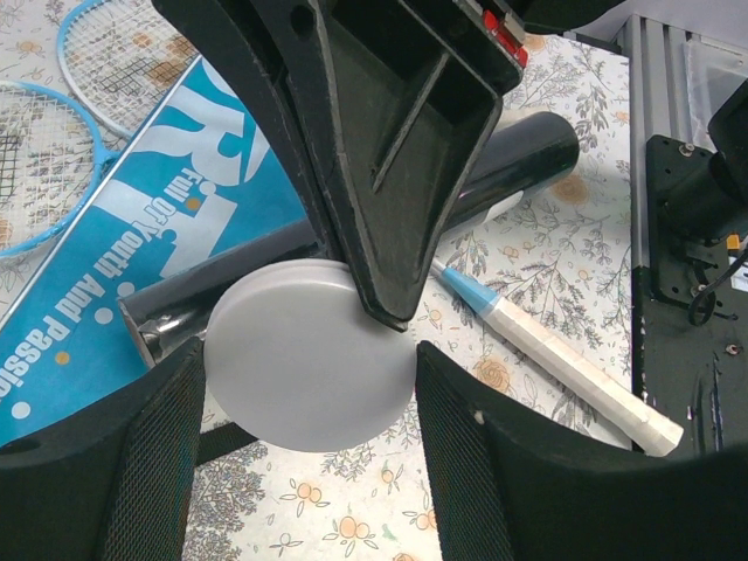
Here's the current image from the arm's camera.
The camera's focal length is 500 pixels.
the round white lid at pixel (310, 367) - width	61 mm
